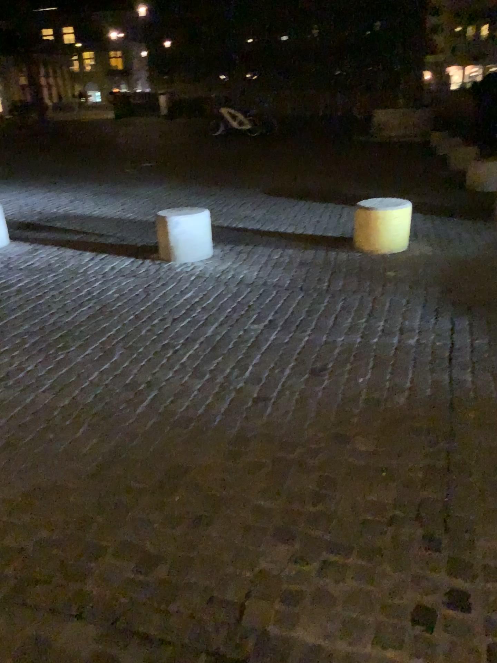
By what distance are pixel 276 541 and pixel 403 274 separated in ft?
10.6

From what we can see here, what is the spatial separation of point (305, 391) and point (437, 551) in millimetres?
1113

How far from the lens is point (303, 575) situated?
5.69 ft

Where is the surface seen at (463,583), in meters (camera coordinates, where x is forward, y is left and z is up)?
(1.69, -0.66, -0.79)

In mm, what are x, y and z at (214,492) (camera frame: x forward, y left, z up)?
(2107, 125, -643)

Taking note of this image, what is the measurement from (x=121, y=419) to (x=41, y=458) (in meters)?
0.40

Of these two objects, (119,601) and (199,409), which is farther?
(199,409)

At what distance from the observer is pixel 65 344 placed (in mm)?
3393

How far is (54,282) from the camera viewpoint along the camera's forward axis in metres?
4.61

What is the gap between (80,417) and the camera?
262 cm

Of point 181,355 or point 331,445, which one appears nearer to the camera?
point 331,445

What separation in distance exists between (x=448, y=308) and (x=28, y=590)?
10.1ft

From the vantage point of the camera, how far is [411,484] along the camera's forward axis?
2.11 metres

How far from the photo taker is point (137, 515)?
2002 millimetres

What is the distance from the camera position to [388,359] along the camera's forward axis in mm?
3070

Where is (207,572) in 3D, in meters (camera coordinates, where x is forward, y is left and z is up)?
(1.76, 0.13, -0.80)

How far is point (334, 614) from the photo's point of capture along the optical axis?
1.61 meters

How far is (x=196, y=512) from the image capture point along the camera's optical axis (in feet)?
6.58

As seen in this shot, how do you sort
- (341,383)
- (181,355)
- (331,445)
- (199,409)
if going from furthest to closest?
1. (181,355)
2. (341,383)
3. (199,409)
4. (331,445)

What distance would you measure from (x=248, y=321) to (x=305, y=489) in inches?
67.5

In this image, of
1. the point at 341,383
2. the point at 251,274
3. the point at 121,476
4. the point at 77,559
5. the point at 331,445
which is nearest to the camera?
the point at 77,559

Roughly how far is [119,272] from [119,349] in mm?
1748

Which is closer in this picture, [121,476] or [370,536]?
[370,536]
